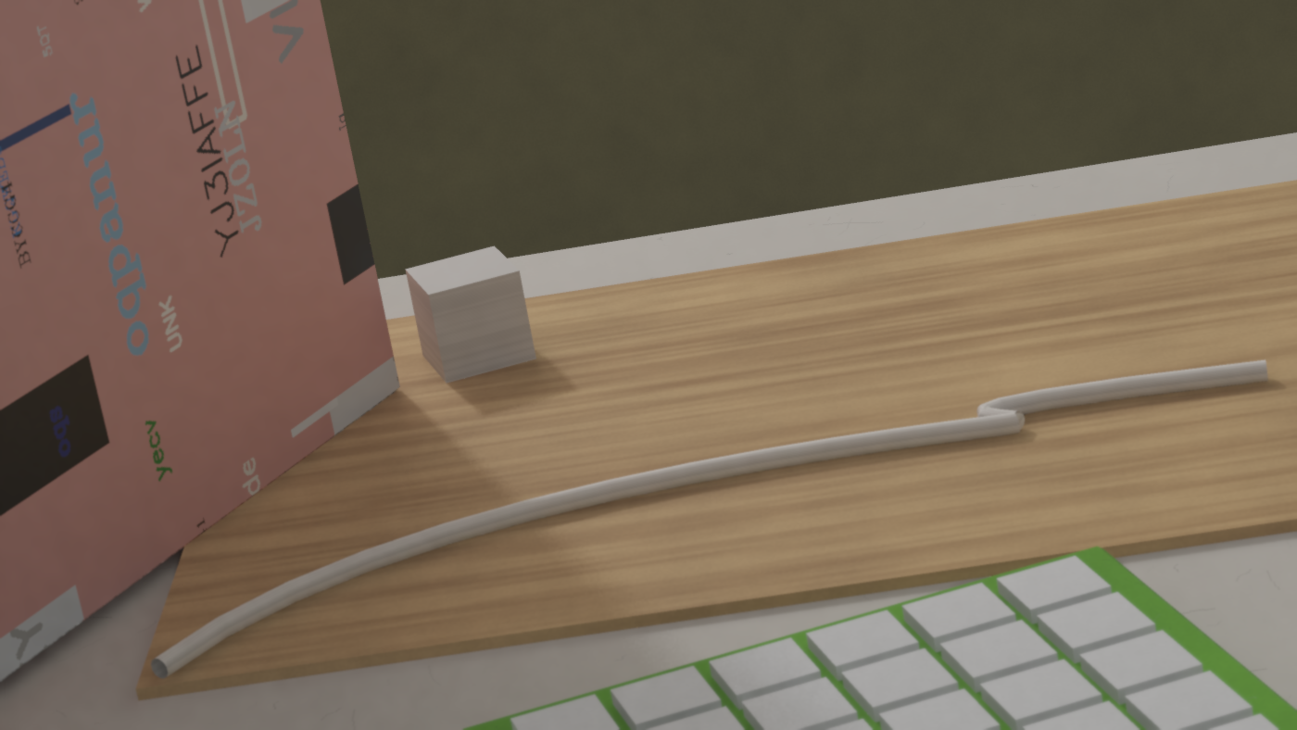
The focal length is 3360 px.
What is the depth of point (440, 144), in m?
1.251
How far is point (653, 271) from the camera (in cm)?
87.2
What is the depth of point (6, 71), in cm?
68.6
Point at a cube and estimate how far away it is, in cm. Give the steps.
Location: (471, 314)
Edges: (456, 256), (485, 371)
Span in the image = √((485 - 456)² + (371 - 256)²) = 119 px
Physical span ≈ 3.0 cm
Depth = focal length · physical span / span in the image = 3360 · 3.0 / 119 = 84.7 cm
